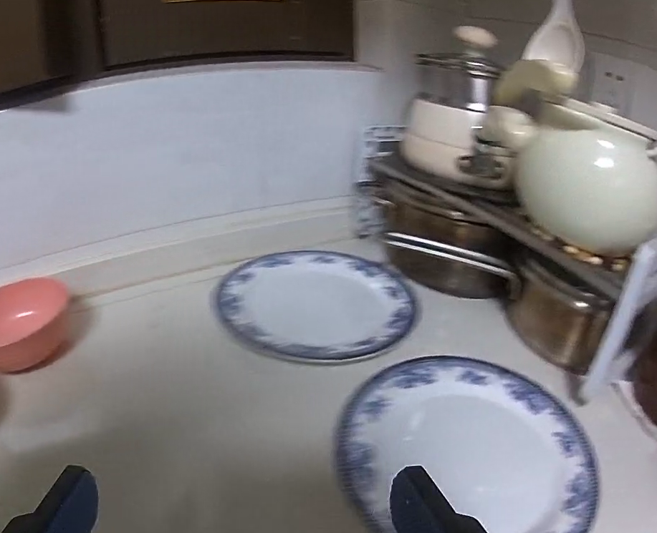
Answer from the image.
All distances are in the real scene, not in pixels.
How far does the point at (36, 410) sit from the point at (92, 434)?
6.5 cm
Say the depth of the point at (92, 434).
27.6 cm
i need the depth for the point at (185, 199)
47.9 cm
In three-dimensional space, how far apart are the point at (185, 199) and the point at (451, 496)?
40.0 cm
